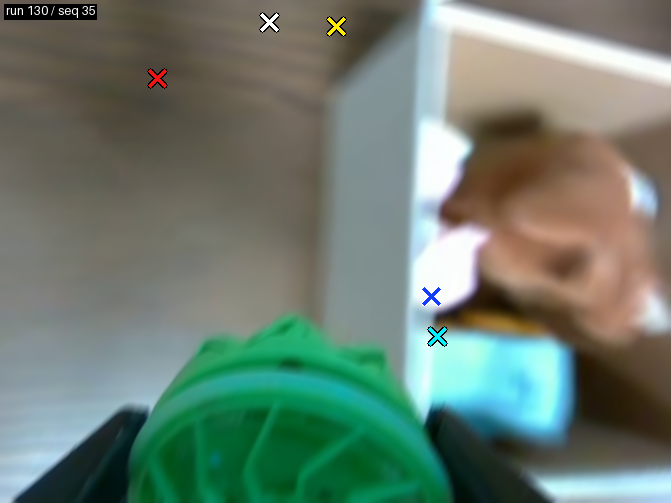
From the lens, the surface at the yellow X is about 30 cm away.
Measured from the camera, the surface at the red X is 25 cm away.
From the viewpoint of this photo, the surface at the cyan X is 23 cm away.
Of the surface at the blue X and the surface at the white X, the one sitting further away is the surface at the white X.
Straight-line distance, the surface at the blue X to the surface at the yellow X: 17 cm.
